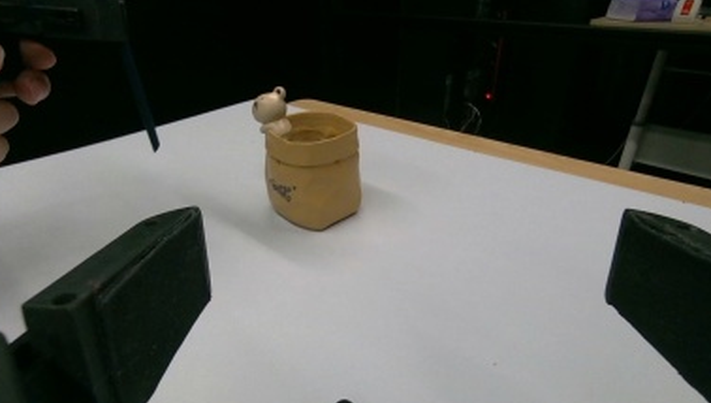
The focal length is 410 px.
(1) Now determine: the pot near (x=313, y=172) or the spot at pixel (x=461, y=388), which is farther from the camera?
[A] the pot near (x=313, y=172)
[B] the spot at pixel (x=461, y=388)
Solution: A
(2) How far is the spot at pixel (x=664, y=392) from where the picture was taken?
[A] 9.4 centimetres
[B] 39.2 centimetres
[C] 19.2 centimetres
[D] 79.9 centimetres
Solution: C
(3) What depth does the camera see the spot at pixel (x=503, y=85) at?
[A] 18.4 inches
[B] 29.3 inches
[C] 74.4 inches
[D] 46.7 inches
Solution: C
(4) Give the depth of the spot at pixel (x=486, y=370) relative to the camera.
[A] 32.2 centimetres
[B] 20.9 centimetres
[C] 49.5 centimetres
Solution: B
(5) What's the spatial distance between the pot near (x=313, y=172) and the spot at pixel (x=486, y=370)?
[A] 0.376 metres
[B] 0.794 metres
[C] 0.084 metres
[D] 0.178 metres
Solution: D
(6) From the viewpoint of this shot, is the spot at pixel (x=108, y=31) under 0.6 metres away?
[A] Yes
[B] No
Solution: A
